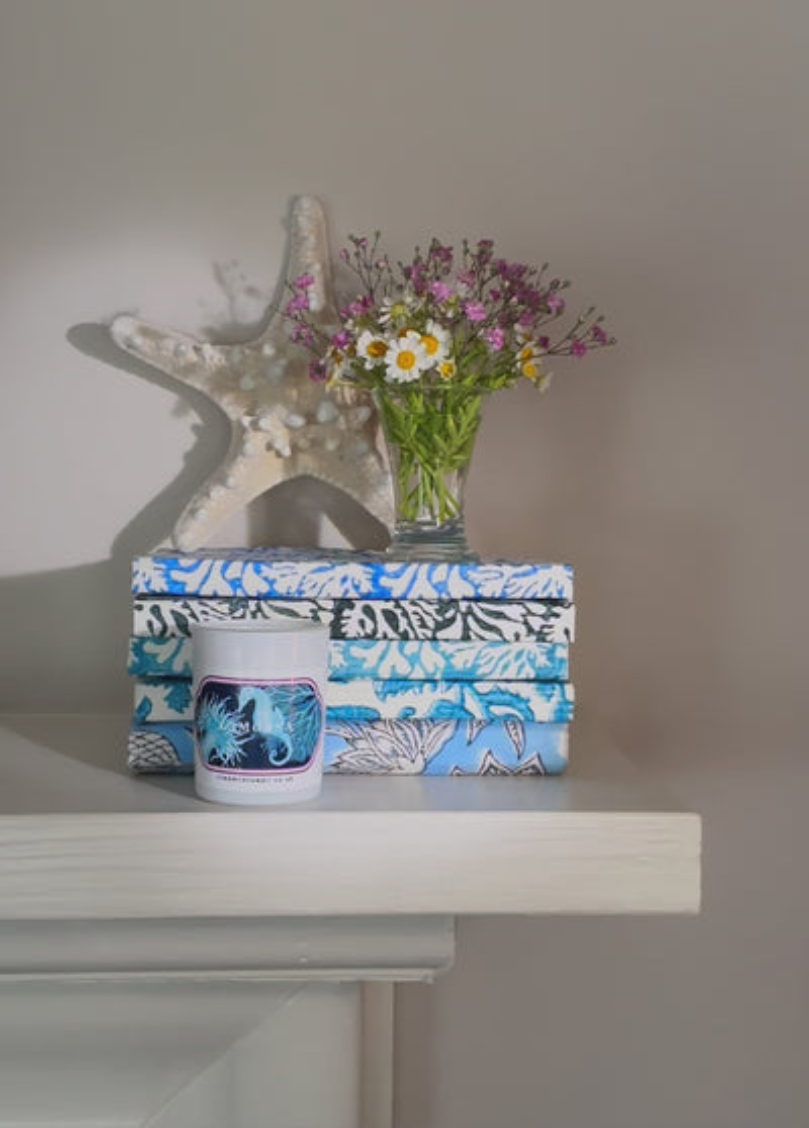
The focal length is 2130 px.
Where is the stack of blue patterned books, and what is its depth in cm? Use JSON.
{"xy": [383, 653], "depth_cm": 101.5}
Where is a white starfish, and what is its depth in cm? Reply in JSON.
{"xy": [270, 403], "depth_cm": 117.2}
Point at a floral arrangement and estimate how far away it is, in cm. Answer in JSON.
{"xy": [439, 350], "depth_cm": 107.6}
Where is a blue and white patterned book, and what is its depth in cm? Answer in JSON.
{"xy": [391, 748], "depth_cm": 101.8}
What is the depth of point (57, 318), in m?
1.205
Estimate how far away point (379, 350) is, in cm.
108.8
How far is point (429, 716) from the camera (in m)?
1.016
